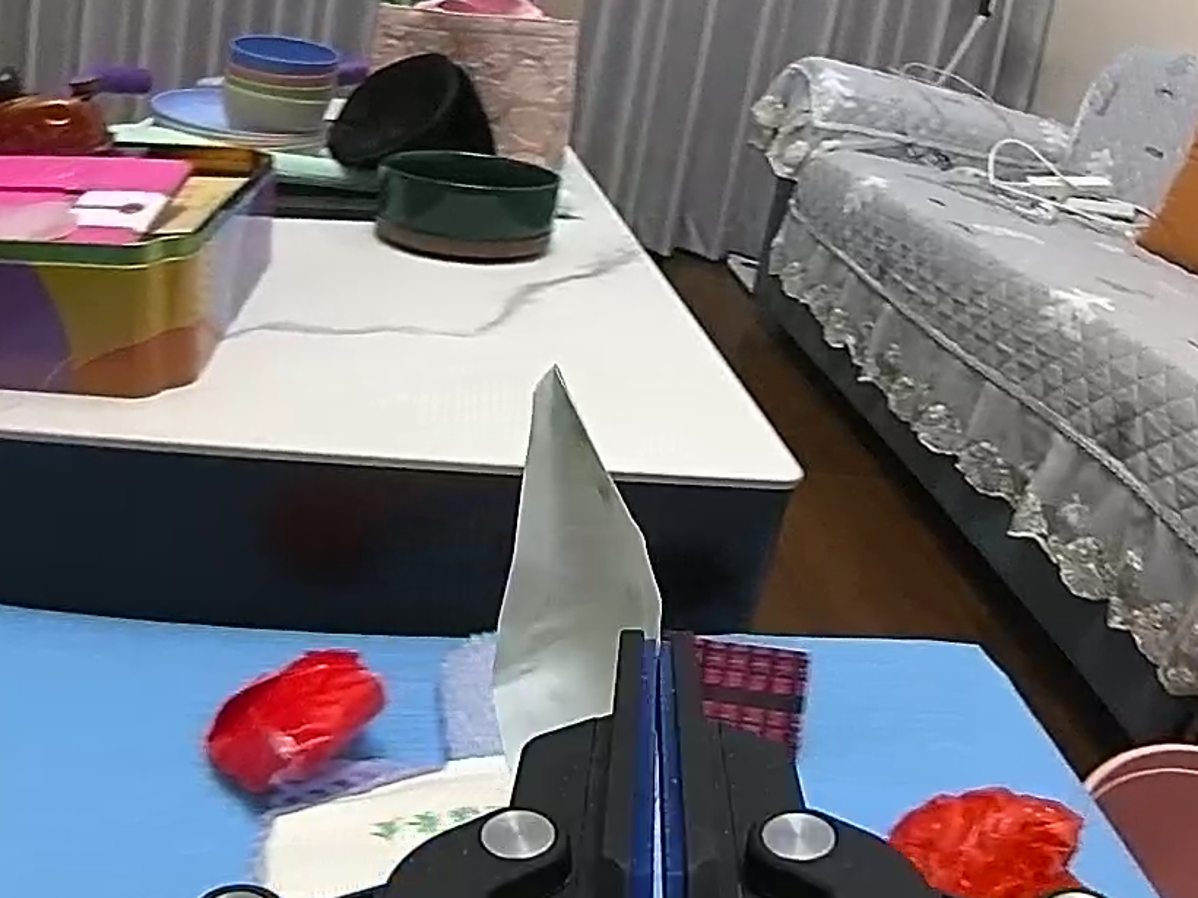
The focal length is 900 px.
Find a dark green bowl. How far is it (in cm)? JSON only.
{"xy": [443, 202], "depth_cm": 61.6}
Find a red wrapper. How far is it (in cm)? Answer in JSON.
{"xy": [1004, 847], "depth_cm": 27.6}
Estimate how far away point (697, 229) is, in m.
2.31
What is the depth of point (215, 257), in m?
0.41
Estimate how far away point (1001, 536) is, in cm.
104.2
